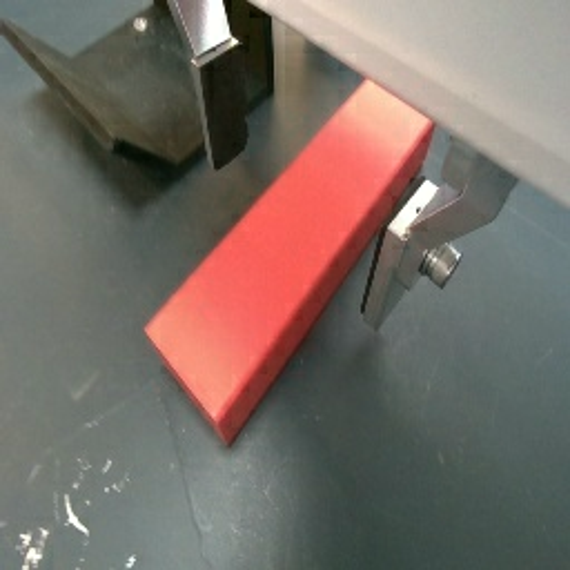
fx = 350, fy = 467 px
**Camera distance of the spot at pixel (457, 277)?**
In this image, the depth of the spot at pixel (457, 277) is roughly 16.0 cm.

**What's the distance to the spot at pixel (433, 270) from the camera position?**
From where the picture was taken, the spot at pixel (433, 270) is about 11.1 cm away.

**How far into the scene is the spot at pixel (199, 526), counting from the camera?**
From where the picture was taken, the spot at pixel (199, 526) is about 12.2 cm away.

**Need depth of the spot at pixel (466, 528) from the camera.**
The spot at pixel (466, 528) lies at roughly 11.9 cm from the camera.

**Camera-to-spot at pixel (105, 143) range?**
From where the picture was taken, the spot at pixel (105, 143) is about 15.4 cm away.

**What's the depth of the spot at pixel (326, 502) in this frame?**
Seen from the camera, the spot at pixel (326, 502) lies at a depth of 12.4 cm.

